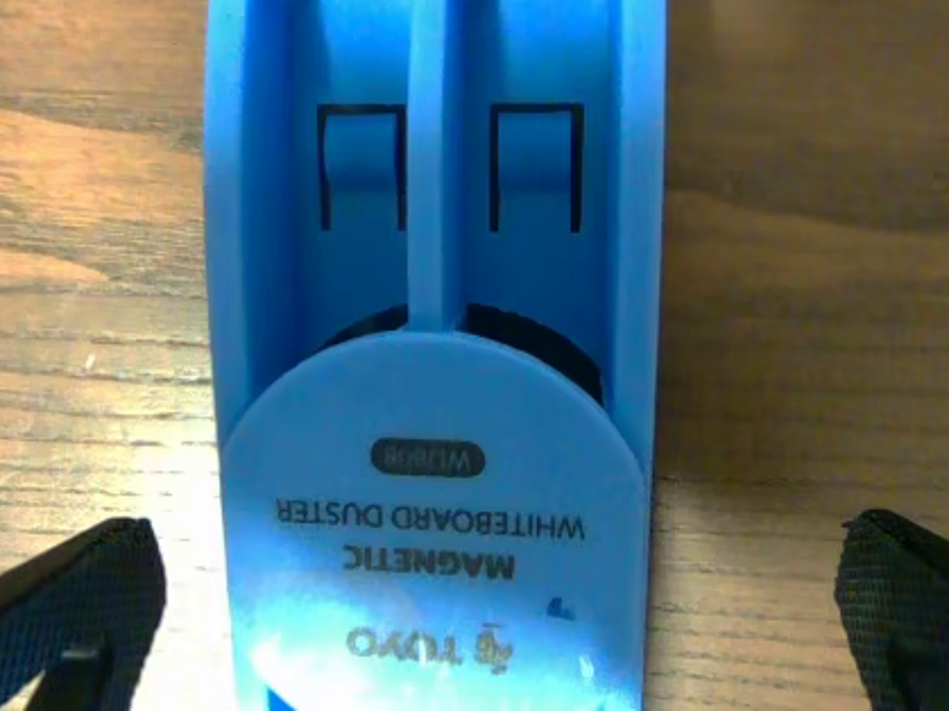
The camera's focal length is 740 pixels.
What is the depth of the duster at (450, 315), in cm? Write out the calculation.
Physical size ≈ 5.1 cm
Edges: (209, 315), (657, 315)
Apparent size = 657 − 209 = 448 px
Depth = focal length × physical size / apparent size = 740 × 5.1 / 448 = 8.4 cm
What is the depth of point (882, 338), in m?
0.103
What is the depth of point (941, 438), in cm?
10.5
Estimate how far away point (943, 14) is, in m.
0.096
